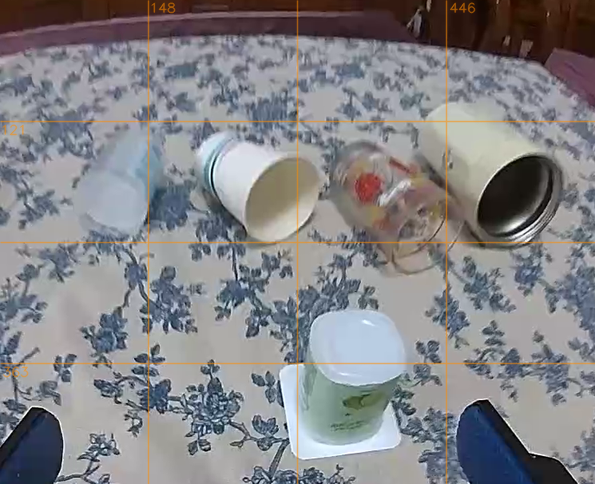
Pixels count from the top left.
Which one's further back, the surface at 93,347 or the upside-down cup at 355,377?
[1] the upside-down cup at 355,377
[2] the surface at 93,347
2
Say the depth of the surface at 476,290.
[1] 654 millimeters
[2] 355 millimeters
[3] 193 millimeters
2
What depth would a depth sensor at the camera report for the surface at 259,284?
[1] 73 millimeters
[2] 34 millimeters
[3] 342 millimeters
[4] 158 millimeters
3
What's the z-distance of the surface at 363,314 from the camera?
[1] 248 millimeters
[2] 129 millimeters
1
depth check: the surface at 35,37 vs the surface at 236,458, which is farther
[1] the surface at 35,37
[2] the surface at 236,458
1
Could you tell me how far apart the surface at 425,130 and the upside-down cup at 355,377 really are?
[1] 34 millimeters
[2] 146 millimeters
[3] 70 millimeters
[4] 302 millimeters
4
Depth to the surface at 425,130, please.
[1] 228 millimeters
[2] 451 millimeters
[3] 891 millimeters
2
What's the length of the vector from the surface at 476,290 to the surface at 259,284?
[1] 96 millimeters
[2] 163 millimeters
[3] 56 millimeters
2
